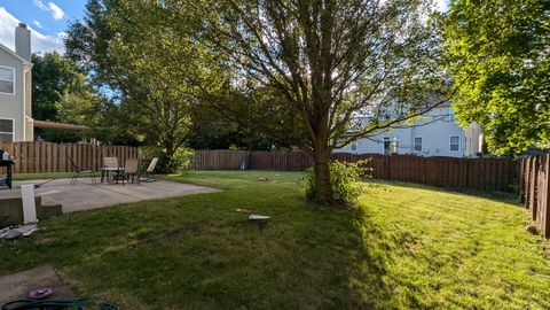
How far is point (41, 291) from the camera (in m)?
2.763
